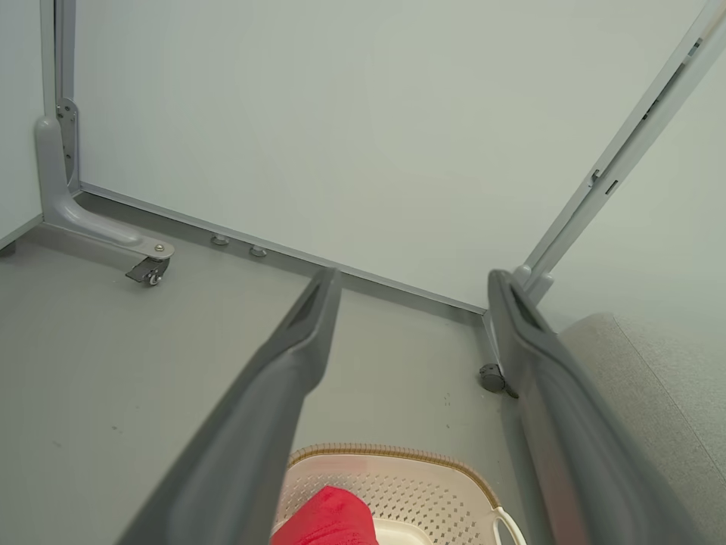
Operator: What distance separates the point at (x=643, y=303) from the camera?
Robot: 932 mm or so.
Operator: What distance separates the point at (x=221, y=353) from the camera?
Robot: 708 mm or so.
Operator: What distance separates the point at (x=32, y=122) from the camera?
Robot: 618 mm or so.
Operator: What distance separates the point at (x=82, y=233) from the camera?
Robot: 722 mm or so.
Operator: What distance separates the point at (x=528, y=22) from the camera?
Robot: 620 mm or so.
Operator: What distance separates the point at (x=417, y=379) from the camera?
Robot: 819 mm or so.
